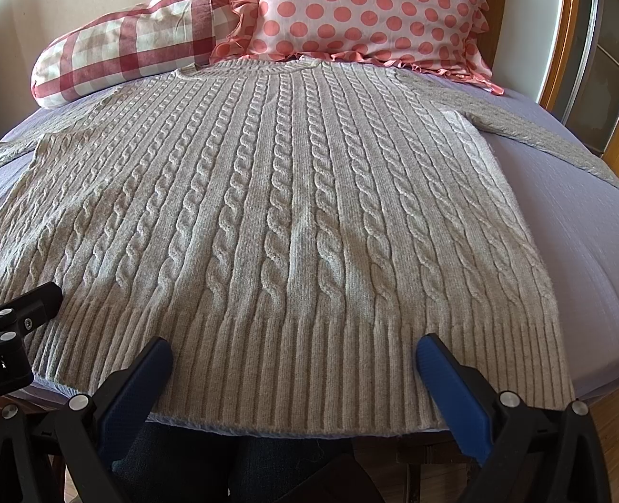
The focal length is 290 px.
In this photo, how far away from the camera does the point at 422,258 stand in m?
0.139

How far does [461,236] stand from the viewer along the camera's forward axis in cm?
15.1

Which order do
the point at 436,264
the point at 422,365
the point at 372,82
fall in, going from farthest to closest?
the point at 372,82 > the point at 436,264 > the point at 422,365

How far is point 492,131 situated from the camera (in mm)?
304

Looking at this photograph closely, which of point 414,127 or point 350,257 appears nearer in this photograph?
point 350,257

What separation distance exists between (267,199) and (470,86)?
0.474m

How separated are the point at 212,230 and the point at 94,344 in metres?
0.082

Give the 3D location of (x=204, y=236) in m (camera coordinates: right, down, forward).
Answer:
(-0.052, -0.008, 0.141)

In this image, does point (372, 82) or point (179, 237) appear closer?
point (179, 237)

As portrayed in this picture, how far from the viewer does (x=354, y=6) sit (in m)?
0.339

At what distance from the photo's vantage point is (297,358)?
10.7 centimetres

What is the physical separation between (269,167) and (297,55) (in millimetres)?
342

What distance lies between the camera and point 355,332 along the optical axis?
0.114 metres

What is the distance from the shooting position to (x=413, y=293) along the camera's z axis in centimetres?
12.7

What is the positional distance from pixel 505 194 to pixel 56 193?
343 millimetres

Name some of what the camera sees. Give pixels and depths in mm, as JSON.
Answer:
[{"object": "hem", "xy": [296, 374], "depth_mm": 103}]

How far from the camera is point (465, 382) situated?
0.073 m

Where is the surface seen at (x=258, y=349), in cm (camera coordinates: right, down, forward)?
(-1.9, 3.8, 10.8)
